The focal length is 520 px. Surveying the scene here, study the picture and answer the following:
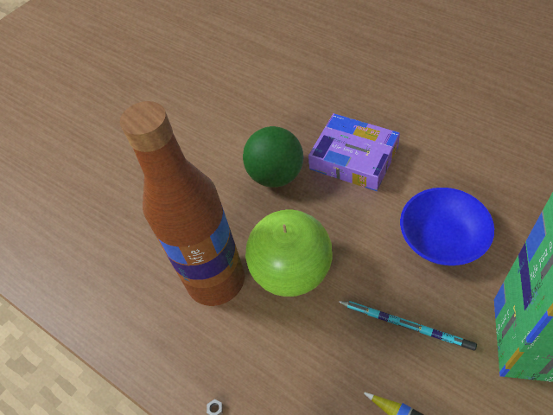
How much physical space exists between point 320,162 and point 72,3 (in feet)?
1.73

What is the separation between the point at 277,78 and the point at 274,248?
12.34 inches

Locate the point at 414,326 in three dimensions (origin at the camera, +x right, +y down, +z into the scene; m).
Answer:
(0.127, 0.110, 0.477)

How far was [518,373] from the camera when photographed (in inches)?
17.13

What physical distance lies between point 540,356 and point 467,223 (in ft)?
0.55

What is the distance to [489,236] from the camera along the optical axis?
50.3cm

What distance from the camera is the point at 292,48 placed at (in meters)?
0.73

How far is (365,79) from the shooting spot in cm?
68.0

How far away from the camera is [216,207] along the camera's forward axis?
0.42m

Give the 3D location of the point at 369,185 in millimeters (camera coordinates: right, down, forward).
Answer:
(103, -24, 573)

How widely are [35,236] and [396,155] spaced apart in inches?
16.27

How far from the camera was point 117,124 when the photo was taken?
0.68 metres

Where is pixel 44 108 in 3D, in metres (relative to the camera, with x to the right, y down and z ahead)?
(-0.305, -0.130, 0.711)

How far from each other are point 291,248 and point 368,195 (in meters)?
0.15

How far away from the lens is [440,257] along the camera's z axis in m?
0.52

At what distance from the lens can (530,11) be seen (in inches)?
28.51

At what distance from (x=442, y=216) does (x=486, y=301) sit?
3.94 inches

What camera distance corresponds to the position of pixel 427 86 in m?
0.66
